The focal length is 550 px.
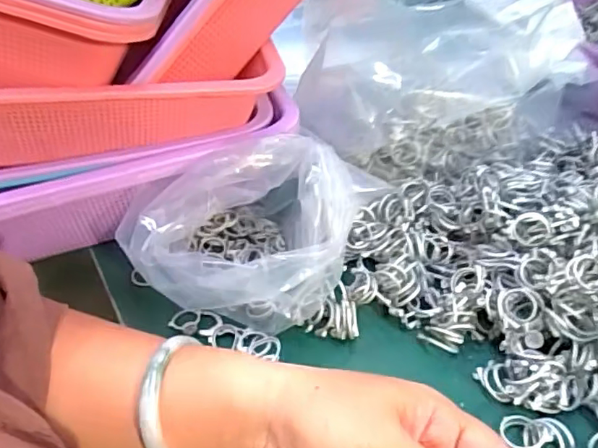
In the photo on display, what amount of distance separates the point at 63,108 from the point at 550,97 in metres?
0.422

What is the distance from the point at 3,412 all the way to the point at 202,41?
27.7 cm

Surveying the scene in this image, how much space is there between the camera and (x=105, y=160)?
401mm

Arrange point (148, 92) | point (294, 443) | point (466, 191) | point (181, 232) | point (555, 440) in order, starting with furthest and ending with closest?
point (466, 191) → point (181, 232) → point (148, 92) → point (555, 440) → point (294, 443)

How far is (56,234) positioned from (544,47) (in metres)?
0.409

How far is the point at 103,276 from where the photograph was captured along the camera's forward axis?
0.447 metres

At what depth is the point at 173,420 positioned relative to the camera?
0.265m

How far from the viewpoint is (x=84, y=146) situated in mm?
396

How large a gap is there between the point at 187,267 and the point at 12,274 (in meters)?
0.119

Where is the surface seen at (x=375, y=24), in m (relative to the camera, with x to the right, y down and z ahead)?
(0.083, -0.222, 0.619)

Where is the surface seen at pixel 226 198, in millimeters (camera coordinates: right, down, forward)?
(-54, -19, 399)

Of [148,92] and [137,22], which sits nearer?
[137,22]

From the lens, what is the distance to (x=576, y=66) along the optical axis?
18.45 inches

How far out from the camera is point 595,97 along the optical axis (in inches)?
21.38

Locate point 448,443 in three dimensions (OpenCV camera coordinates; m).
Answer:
(0.064, 0.095, 0.245)

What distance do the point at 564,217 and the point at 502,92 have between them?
0.155 m

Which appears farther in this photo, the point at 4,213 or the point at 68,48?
the point at 4,213

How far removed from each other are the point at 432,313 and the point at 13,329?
263mm

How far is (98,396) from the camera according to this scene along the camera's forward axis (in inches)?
10.69

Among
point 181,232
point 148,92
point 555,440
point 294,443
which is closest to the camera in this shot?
point 294,443

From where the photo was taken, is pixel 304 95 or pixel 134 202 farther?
pixel 304 95

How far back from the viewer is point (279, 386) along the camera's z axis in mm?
246

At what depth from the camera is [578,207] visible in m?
0.382
